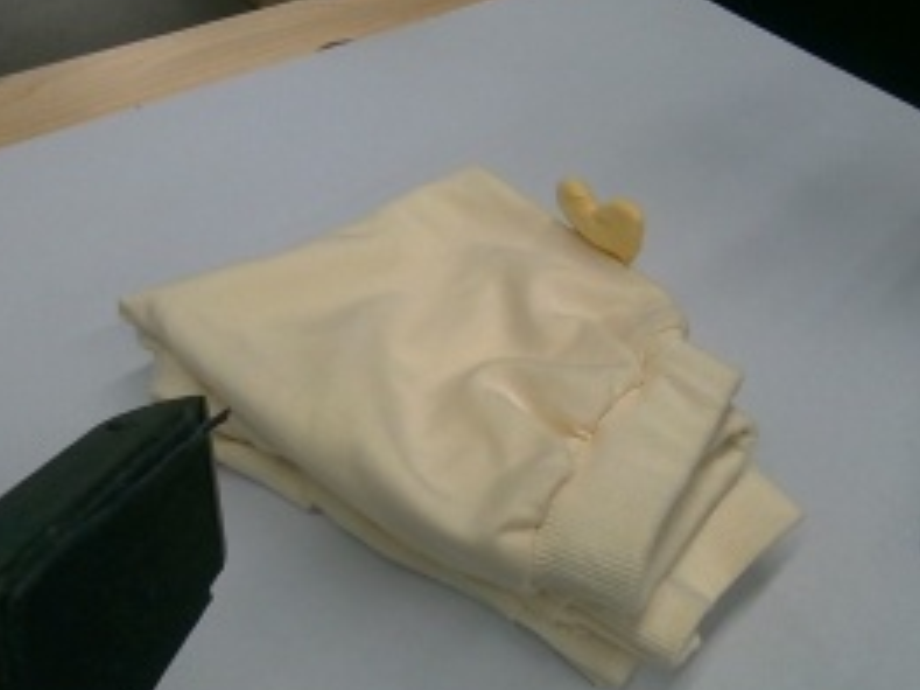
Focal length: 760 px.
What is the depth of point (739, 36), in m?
0.527
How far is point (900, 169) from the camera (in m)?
0.439
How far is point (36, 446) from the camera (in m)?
0.250
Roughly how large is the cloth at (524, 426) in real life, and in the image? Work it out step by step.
Real span ≈ 19.3 cm
Opposite edges: (264, 259), (744, 568)
Span in the image = √((744 − 264)² + (568 − 259)²) = 571 px
